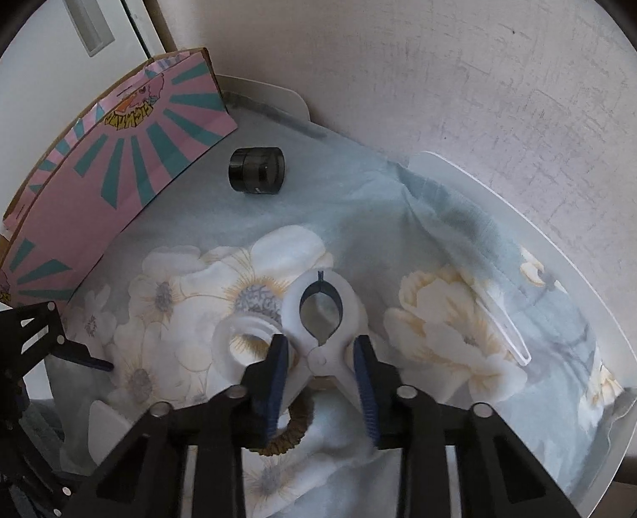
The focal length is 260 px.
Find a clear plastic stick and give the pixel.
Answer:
(505,327)

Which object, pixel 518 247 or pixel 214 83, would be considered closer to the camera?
pixel 518 247

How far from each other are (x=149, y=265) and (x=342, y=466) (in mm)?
189

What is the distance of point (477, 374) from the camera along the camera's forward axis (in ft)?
0.373

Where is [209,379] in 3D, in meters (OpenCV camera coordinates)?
(-0.064, 0.069, 0.129)

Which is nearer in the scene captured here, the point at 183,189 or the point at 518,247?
the point at 518,247

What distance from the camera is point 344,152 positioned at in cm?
19.2

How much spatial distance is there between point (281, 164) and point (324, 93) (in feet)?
0.230

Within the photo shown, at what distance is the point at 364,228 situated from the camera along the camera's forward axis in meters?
0.162

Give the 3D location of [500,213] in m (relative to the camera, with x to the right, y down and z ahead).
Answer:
(0.111, -0.030, 0.128)

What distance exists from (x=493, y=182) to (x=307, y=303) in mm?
136

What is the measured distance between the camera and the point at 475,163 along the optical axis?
5.01 inches

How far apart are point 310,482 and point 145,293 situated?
166 mm

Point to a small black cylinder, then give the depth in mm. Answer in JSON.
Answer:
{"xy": [257, 170], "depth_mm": 165}

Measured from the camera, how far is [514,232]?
0.126m

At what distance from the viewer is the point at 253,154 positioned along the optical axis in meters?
0.165

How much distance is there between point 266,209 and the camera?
176 mm

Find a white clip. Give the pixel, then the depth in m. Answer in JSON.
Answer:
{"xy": [322, 302], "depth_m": 0.147}

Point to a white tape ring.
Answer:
(240, 340)

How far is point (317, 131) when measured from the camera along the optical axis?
0.205 metres

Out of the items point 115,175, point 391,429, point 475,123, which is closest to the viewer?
point 391,429
